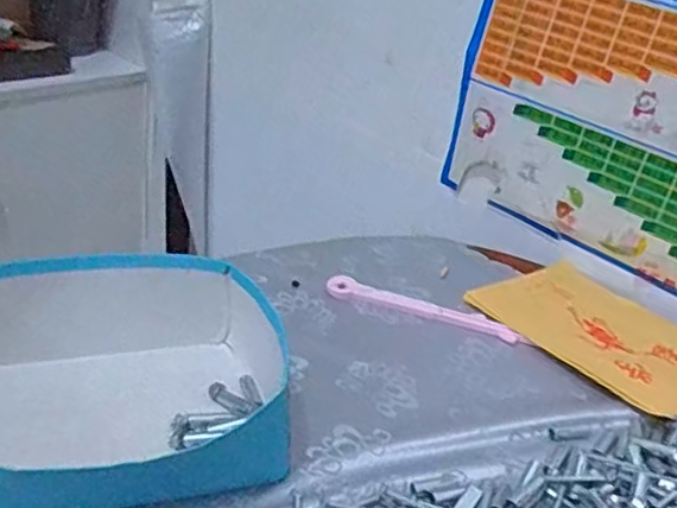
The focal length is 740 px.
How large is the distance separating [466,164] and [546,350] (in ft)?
1.039

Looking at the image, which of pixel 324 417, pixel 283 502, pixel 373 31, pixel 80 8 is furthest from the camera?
pixel 80 8

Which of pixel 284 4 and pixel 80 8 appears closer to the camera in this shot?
pixel 284 4

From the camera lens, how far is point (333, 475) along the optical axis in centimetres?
60.1

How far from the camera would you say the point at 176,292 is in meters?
0.716

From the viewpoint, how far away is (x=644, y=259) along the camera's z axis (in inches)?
35.04

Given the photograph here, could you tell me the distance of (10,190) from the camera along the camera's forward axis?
4.072ft

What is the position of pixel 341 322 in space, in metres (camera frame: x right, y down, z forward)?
(0.003, 0.074, 0.800)

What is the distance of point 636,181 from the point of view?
0.864 m

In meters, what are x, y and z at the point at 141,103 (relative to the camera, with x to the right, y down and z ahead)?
(-0.363, -0.278, 1.353)

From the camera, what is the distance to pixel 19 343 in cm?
65.4

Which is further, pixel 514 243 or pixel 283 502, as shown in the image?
pixel 514 243

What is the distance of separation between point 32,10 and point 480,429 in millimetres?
1134

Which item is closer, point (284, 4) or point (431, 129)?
point (431, 129)

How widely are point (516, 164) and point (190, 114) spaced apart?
681 millimetres

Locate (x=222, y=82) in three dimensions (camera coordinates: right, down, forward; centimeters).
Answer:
(-21.7, -32.1, 137.6)

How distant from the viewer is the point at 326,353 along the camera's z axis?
0.747 meters

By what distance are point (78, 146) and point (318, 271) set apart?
65.4 centimetres

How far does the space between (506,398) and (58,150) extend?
921 millimetres

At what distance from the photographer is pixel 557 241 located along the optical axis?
965 millimetres

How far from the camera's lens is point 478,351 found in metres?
0.785

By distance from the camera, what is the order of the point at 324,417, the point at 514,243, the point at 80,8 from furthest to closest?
the point at 80,8
the point at 514,243
the point at 324,417

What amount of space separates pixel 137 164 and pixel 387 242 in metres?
0.654
